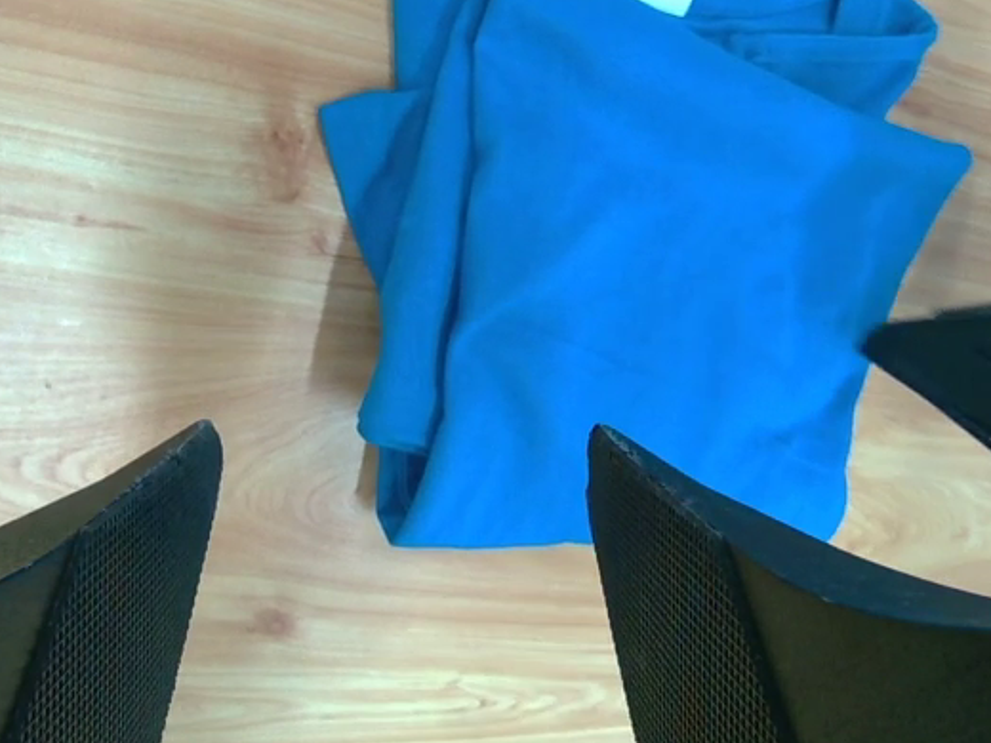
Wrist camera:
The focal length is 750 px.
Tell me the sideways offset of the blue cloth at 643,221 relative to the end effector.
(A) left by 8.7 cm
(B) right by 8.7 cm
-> B
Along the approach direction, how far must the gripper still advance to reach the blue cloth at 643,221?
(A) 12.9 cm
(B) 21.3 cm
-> A
